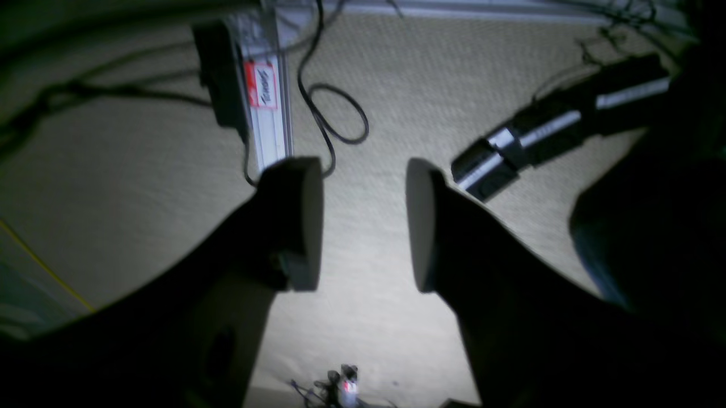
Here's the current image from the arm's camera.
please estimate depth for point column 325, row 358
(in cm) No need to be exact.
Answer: Depth: 121 cm.
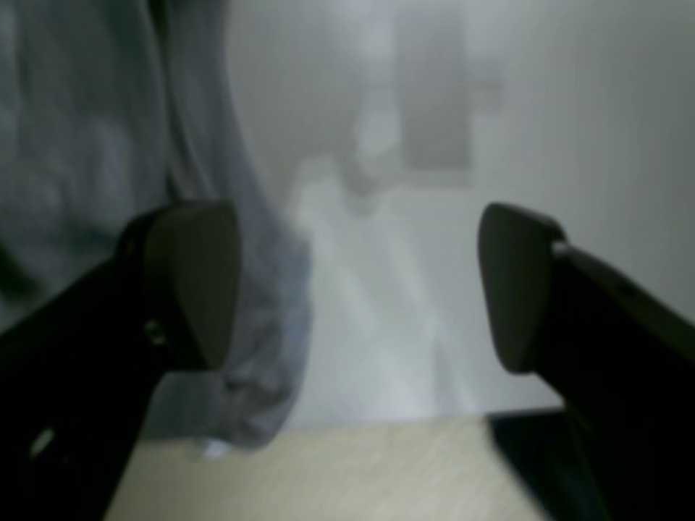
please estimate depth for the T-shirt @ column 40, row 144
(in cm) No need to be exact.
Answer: Depth: 18 cm.
